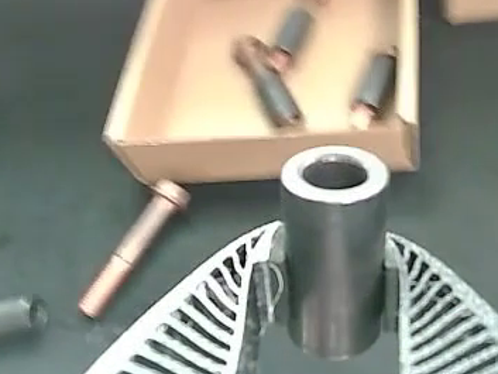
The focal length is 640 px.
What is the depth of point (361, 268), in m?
0.12
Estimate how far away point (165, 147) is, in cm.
31.9
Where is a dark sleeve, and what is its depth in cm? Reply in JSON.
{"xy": [336, 271], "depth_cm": 11.9}
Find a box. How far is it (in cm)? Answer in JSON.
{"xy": [251, 157], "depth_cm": 32.3}
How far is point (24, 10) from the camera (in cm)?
46.6
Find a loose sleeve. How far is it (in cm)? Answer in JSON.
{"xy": [0, 316], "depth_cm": 30.1}
